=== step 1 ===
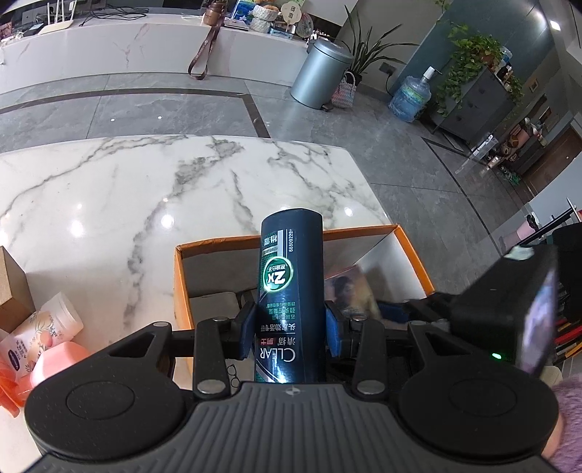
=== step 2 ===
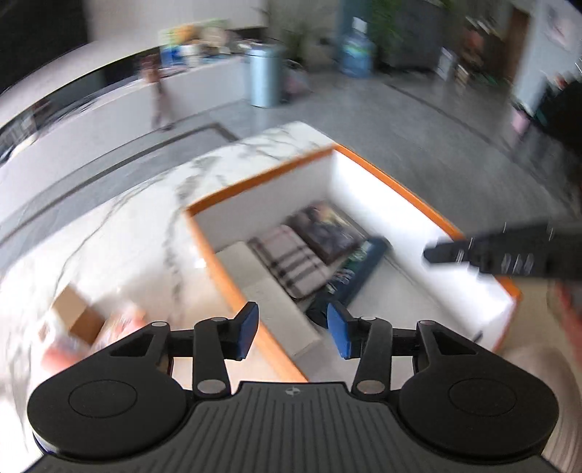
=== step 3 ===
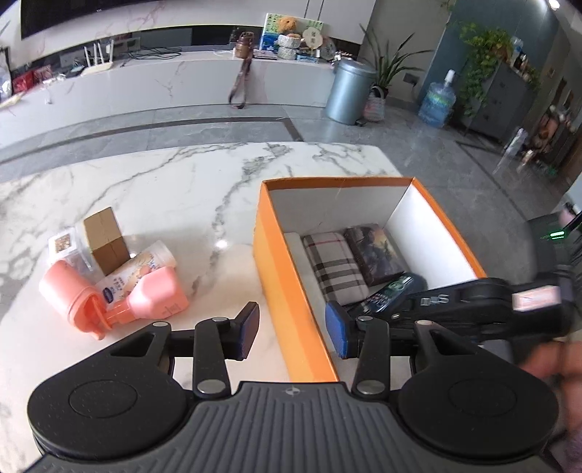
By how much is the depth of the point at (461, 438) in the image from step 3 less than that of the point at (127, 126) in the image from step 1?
0.828 m
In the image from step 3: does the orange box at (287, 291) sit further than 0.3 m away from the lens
No
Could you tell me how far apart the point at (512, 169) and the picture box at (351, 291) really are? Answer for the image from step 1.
4.949 m
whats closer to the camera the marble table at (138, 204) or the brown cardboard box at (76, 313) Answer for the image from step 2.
The brown cardboard box
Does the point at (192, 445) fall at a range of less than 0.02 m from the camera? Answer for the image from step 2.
No
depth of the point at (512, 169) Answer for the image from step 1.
3.314 m
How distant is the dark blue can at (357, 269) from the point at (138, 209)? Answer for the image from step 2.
0.375 m
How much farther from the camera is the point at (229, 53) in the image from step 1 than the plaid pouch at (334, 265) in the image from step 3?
0.871 m
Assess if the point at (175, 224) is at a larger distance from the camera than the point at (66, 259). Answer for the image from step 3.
Yes
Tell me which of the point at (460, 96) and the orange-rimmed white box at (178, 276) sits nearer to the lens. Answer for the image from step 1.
The orange-rimmed white box at (178, 276)
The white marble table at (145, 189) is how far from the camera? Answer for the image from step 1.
0.300 m
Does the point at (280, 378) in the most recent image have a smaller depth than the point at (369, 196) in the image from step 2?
Yes
